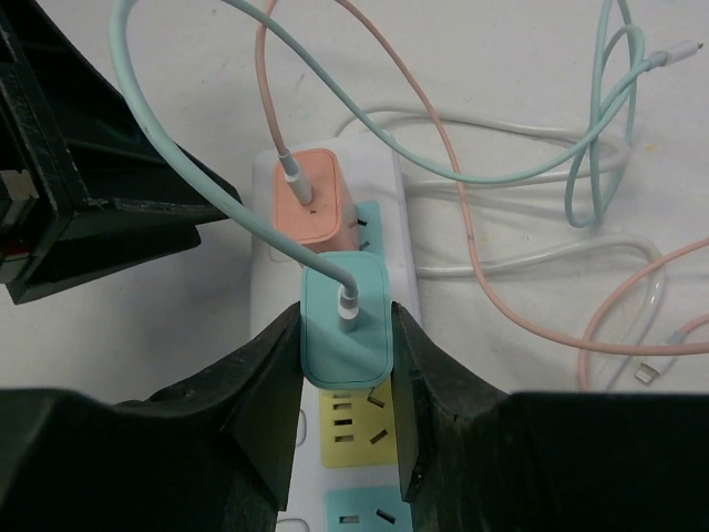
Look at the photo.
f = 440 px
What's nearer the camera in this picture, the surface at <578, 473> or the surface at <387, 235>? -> surface at <578, 473>
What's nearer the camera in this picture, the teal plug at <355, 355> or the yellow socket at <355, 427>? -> teal plug
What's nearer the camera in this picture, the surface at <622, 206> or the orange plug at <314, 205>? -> orange plug at <314, 205>
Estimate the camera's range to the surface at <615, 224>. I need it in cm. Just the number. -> 22.8
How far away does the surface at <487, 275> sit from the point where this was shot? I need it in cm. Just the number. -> 22.9
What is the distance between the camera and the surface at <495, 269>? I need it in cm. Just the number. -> 22.8
